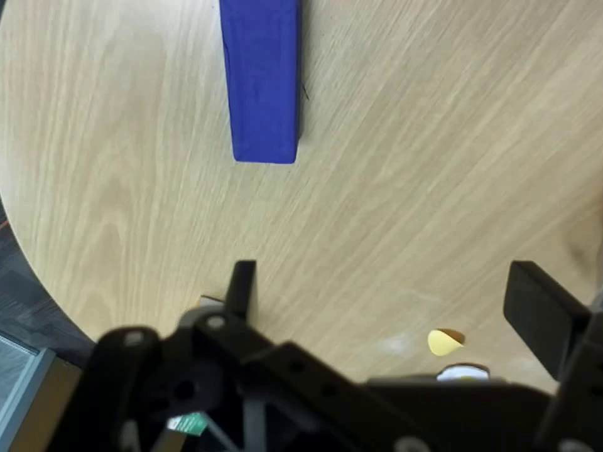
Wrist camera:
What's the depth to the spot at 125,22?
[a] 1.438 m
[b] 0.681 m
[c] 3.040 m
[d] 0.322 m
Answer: d
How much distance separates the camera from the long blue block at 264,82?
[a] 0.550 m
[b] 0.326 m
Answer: b
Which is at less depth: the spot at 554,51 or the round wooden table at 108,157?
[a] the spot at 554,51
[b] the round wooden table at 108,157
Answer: a
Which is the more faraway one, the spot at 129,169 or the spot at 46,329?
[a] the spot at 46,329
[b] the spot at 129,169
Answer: a
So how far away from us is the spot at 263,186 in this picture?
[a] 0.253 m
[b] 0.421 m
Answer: b
